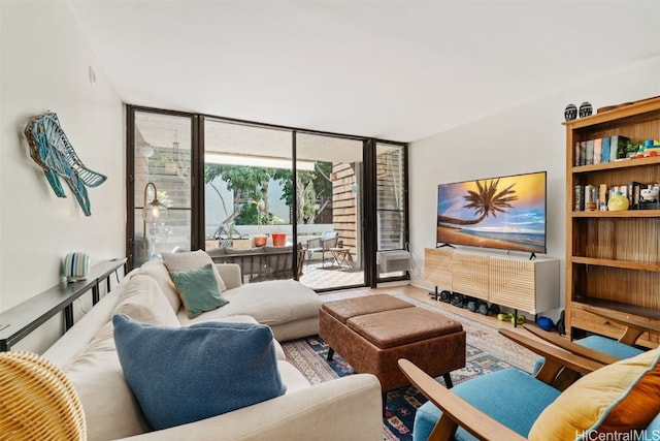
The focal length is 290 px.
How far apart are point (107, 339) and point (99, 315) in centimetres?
43

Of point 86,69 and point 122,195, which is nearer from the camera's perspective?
point 86,69

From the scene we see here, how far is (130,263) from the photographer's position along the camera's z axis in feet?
11.1

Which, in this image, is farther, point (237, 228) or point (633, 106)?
point (237, 228)

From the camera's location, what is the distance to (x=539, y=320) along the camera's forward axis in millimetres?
3021

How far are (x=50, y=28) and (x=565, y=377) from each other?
3079 mm

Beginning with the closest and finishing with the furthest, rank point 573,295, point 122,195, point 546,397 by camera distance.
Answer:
point 546,397
point 573,295
point 122,195

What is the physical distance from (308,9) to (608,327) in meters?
3.41

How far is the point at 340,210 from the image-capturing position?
221 inches

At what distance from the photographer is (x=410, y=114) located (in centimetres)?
367

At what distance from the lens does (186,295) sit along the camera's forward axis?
7.70ft

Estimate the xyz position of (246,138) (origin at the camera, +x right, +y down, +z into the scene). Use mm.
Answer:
(-1255, -1232, 4359)

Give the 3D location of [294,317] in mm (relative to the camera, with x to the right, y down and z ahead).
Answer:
(-327, 890, 2646)

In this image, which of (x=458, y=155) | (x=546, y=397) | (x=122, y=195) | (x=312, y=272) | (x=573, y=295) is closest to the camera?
(x=546, y=397)

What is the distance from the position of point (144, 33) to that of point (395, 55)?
1877 millimetres

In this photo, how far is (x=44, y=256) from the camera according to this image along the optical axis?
1.44 metres

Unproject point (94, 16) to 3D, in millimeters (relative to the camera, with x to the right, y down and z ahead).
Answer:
(-1547, -1341, 1894)

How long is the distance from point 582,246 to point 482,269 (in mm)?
945

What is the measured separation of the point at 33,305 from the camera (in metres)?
1.21

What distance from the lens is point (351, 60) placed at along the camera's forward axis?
2408 mm

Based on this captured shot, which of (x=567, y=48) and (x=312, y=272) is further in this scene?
(x=312, y=272)

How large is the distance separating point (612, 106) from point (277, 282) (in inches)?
137

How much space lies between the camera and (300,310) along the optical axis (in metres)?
2.67
